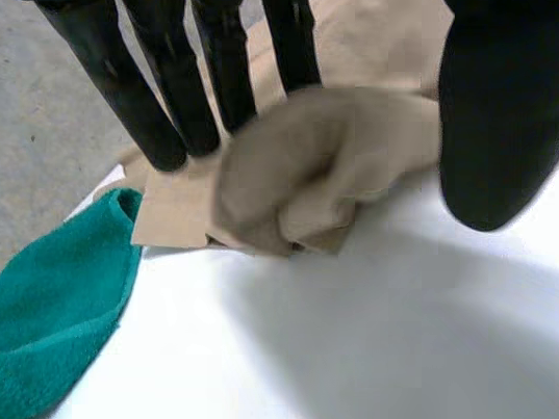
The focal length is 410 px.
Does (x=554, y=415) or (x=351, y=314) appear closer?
(x=554, y=415)

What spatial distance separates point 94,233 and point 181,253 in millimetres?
95

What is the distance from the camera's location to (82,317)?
27.9cm

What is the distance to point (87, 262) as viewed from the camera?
32.2 cm

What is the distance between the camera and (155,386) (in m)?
0.20

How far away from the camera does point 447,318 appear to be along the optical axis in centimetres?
13.8

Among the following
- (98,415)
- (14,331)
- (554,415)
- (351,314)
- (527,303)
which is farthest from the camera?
(14,331)

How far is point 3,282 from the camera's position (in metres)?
0.34

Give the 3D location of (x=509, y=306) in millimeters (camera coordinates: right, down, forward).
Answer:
(74, 31, 128)

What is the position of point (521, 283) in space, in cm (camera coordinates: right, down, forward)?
(7.9, 2.4, 13.1)

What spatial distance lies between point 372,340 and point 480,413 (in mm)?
43

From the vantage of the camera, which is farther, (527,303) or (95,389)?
(95,389)

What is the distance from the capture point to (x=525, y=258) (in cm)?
13.5

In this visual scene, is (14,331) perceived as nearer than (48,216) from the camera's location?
Yes

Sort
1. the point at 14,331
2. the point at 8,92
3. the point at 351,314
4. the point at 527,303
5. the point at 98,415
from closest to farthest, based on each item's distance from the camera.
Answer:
the point at 527,303
the point at 351,314
the point at 98,415
the point at 14,331
the point at 8,92

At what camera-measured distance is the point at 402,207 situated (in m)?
0.18

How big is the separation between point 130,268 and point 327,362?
7.40 inches

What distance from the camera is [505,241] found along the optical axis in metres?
0.14

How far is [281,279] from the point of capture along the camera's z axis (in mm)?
198

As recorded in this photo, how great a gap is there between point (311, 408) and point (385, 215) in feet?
0.28

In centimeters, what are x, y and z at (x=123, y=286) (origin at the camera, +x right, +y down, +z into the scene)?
(-10.7, 5.3, 28.2)

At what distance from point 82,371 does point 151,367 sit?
0.202ft

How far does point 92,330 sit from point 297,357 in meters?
0.15
